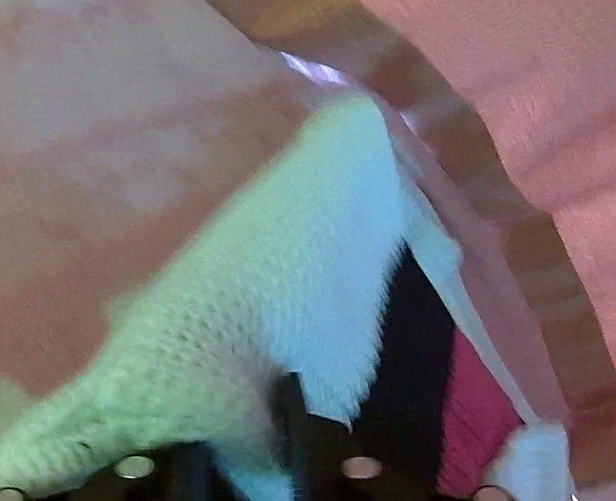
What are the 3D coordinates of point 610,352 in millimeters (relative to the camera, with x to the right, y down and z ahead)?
(300, 91, 343)

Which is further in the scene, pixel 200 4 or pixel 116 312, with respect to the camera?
pixel 200 4

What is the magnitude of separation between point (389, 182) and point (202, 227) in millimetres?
99

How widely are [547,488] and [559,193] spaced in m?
0.21

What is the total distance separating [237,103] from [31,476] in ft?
0.69

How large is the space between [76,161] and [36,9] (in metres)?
0.10

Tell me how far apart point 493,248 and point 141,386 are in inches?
13.04

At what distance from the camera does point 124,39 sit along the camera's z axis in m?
0.20

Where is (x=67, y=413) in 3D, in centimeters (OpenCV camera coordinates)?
(-5.6, 3.8, 8.6)

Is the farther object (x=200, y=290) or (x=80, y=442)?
(x=200, y=290)

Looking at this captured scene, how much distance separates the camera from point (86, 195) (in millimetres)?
151

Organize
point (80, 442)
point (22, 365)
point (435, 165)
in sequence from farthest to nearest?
1. point (435, 165)
2. point (22, 365)
3. point (80, 442)

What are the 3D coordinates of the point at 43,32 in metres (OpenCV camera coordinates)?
(-0.123, -0.109, 0.163)

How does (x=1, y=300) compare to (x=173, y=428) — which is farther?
(x=1, y=300)

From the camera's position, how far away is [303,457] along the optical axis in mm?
83

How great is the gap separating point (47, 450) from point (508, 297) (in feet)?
1.23

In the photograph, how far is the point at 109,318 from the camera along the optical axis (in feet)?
0.46

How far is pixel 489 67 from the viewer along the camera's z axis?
0.815 feet

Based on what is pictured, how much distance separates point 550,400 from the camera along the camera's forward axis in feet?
1.24

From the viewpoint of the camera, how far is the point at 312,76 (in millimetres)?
299

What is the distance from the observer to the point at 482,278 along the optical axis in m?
0.35

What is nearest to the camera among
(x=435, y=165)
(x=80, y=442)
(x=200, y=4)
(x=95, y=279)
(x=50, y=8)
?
(x=80, y=442)

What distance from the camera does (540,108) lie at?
0.829 ft
